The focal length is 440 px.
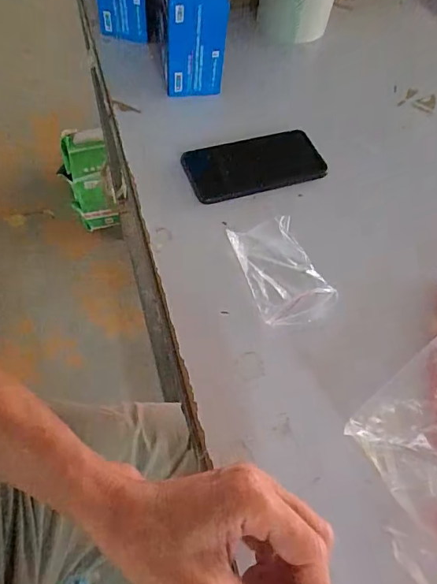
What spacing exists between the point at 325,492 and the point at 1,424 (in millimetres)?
240

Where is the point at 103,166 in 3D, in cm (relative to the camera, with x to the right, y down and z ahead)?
(-32.5, -35.5, 124.3)

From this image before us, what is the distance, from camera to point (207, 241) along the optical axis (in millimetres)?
458

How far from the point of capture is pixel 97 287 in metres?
1.305

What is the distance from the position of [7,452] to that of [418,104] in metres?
0.661

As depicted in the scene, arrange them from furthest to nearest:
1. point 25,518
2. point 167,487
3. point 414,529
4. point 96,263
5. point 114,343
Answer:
point 96,263 > point 114,343 > point 25,518 > point 414,529 > point 167,487

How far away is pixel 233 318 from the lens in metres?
0.417

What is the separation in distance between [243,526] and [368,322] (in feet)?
0.863

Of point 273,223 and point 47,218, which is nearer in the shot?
point 273,223

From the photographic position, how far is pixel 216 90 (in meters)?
0.616

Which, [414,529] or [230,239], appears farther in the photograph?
[230,239]

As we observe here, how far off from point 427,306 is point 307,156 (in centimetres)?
21.5

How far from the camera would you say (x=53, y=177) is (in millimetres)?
1494

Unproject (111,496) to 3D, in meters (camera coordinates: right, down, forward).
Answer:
(-0.061, 0.116, 0.252)

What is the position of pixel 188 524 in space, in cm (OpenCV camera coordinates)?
(-1.5, 11.9, 23.0)

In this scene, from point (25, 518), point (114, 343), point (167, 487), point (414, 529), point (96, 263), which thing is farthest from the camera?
point (96, 263)

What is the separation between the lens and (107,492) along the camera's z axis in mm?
254

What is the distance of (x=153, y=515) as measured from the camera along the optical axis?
23.9 cm

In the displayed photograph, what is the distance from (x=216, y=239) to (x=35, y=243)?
45.67 inches

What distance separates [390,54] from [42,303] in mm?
1085

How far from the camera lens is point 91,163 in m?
1.370

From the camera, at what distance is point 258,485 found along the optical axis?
240 mm

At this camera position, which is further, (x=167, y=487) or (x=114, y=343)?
(x=114, y=343)
